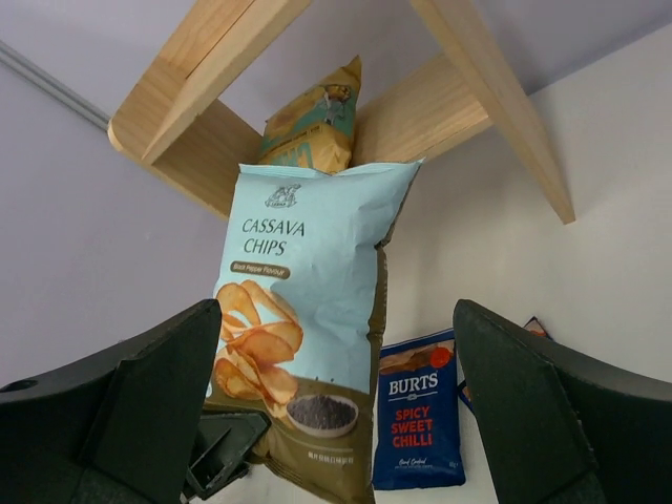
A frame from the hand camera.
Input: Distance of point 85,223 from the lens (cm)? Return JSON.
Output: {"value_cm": 88.5}
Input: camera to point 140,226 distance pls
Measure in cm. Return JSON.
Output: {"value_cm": 97.3}
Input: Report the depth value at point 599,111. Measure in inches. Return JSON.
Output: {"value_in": 23.7}
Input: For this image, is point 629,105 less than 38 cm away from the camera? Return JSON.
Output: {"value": false}
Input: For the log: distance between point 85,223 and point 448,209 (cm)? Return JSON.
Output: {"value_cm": 76.1}
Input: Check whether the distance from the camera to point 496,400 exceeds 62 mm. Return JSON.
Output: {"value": true}
